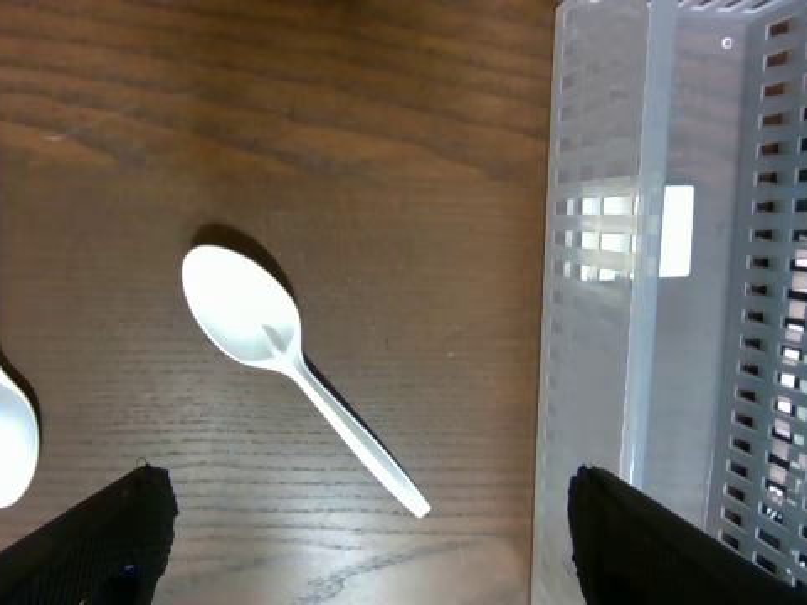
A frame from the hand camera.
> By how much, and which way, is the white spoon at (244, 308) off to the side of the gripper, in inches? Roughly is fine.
For the white spoon at (244, 308): 2 in left.
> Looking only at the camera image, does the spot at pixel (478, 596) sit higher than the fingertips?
No.
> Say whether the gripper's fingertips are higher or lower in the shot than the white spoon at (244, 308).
In the shot, the gripper's fingertips appear lower than the white spoon at (244, 308).
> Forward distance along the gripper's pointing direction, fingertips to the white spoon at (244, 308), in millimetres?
Looks like 136 mm.
